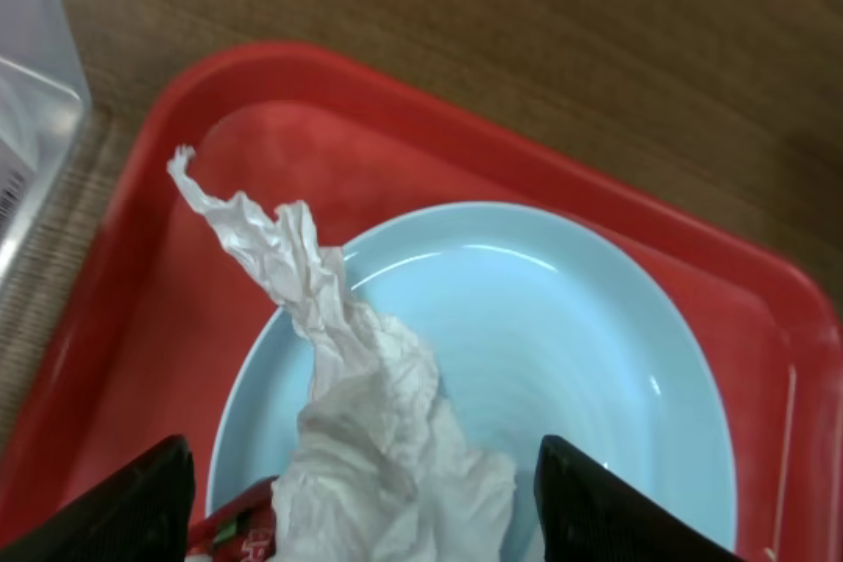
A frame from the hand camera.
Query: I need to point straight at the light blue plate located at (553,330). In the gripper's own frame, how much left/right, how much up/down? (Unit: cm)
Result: right by 7.1, down by 2.9
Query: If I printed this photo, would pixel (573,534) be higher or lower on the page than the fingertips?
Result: lower
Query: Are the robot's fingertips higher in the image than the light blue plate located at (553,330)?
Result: no
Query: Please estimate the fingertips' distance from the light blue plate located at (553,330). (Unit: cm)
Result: 12.1
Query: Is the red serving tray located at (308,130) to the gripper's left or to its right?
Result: left
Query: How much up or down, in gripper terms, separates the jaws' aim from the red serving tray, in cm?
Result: up by 4.1
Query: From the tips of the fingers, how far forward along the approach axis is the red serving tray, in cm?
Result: 11.7
